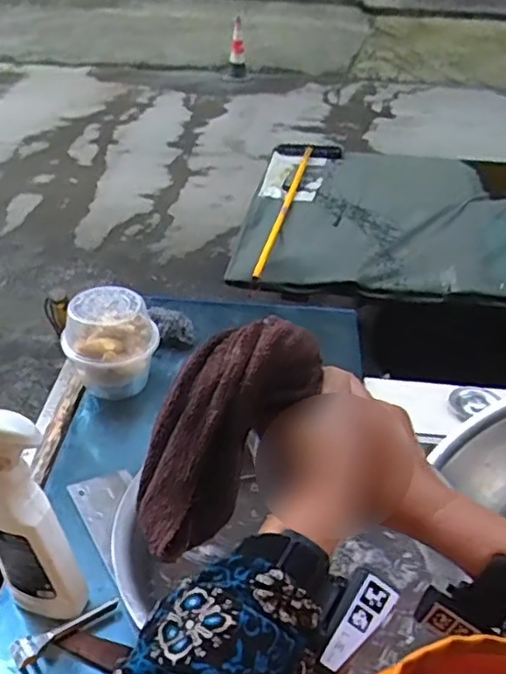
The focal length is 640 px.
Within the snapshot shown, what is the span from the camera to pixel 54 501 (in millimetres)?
782

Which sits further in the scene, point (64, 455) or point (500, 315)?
point (500, 315)

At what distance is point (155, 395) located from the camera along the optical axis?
3.189 ft

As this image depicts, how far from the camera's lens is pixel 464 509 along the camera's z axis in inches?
17.58

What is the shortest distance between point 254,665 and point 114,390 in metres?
0.698

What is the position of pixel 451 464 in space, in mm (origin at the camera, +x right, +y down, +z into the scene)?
(288, 188, 932)

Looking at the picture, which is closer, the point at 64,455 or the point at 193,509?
the point at 193,509

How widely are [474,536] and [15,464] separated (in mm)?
383

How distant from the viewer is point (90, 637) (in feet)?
2.063

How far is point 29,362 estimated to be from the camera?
2.743m

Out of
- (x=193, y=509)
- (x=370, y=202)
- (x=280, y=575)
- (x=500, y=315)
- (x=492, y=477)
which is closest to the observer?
(x=280, y=575)

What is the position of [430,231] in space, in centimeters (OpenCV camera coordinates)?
(66.9, -38.6, 256.0)

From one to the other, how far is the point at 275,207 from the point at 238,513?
217.4 cm

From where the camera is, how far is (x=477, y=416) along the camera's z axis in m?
0.954

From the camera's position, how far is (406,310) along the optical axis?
245.2cm

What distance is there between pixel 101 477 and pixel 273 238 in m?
1.846

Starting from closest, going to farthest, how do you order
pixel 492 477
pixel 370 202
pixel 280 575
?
pixel 280 575
pixel 492 477
pixel 370 202

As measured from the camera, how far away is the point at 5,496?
0.558m

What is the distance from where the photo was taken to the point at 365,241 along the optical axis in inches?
100.35

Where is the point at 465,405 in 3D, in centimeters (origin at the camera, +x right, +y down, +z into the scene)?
(32.4, 10.8, 99.6)

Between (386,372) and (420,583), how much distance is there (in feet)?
6.988

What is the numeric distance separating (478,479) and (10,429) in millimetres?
678

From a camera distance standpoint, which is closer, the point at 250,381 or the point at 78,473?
the point at 250,381
